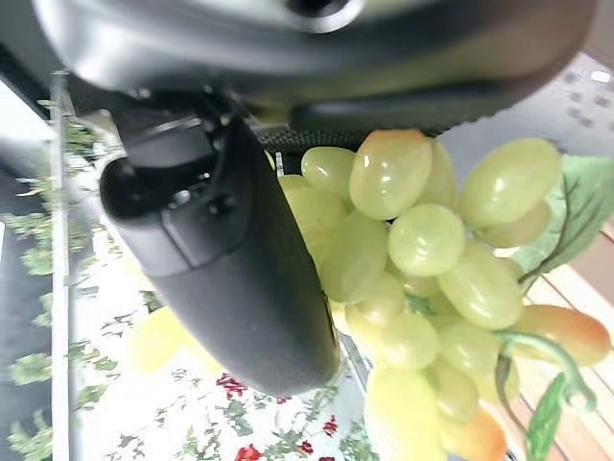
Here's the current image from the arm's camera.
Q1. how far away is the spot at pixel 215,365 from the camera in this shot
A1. 11.8 cm.

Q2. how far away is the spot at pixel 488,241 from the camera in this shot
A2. 10.1 cm.

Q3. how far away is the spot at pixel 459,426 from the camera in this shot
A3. 9.9 cm.

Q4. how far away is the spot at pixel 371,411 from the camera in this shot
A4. 10.0 cm.

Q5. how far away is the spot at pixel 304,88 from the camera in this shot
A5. 5.1 cm.

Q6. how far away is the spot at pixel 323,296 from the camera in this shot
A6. 9.4 cm.

